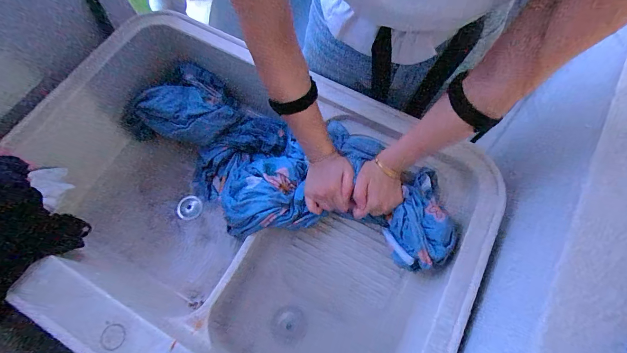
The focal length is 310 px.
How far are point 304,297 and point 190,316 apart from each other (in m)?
0.206

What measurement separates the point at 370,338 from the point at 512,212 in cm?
32.9

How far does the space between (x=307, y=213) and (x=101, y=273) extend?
453 millimetres

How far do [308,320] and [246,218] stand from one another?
22.9 centimetres

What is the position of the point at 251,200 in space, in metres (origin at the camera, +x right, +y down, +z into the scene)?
(-0.112, 0.044, 0.555)

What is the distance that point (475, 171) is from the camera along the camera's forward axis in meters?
0.563

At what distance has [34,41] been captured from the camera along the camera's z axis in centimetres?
59.8

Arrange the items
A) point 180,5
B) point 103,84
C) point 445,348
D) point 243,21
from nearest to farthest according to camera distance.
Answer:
1. point 243,21
2. point 445,348
3. point 103,84
4. point 180,5

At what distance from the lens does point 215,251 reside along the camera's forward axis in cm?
69.1

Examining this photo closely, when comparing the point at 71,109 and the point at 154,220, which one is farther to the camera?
the point at 154,220

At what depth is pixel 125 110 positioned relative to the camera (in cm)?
71.9

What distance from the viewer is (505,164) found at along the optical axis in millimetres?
541

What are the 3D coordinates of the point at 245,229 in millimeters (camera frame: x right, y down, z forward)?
(-124, 97, 567)

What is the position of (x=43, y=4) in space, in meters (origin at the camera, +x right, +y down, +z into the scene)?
(-0.484, -0.307, 0.552)

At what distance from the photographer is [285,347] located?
56.7 cm

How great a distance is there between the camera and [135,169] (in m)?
0.745

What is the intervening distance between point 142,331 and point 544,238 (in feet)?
1.951

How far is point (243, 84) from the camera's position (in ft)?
2.510

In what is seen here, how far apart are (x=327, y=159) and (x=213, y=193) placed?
330mm

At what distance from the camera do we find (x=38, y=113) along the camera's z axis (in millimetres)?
590

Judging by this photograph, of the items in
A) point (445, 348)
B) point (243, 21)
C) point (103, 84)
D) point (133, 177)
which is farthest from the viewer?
point (133, 177)
